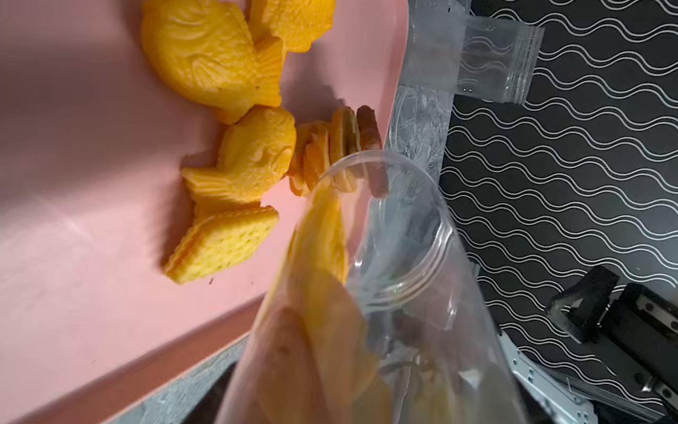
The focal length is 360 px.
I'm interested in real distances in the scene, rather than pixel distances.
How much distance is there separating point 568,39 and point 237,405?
686 millimetres

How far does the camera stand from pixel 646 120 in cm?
52.9

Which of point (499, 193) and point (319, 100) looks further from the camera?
point (499, 193)

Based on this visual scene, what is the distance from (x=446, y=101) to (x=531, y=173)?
229 millimetres

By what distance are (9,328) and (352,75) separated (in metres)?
0.206

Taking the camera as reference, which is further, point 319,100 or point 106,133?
point 319,100

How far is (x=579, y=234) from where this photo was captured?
0.635 m

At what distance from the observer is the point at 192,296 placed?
0.561ft

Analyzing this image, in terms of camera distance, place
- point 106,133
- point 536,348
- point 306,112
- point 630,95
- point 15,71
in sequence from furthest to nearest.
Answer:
1. point 536,348
2. point 630,95
3. point 306,112
4. point 106,133
5. point 15,71

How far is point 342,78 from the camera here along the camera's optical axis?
234 mm

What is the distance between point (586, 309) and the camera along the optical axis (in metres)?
0.298

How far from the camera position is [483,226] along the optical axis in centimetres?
72.3

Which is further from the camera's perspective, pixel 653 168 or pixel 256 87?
pixel 653 168

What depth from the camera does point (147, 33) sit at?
0.110m

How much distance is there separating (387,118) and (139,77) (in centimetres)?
22.1

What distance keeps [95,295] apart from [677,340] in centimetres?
35.7

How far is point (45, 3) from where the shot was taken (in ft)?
0.305

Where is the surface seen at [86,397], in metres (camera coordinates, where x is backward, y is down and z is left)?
(-0.138, 0.060, 0.087)

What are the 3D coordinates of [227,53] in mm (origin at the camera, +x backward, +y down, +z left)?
(-123, -51, 38)

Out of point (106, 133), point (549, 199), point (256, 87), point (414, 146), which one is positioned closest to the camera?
point (106, 133)

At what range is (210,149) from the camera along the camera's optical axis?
15.3cm

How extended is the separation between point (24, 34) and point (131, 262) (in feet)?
0.240

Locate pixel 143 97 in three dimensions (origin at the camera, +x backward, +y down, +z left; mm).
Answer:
(-122, -36, 64)
